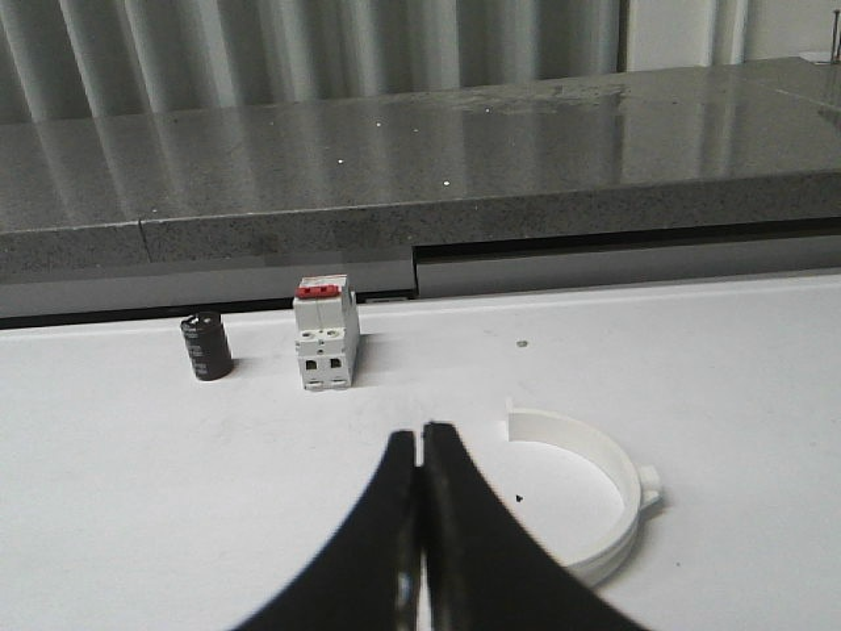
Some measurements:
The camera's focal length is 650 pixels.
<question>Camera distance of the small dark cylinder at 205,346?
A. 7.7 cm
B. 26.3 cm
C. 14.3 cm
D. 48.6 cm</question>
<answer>D.</answer>
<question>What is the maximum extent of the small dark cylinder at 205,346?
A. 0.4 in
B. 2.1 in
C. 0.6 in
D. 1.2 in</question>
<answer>B.</answer>
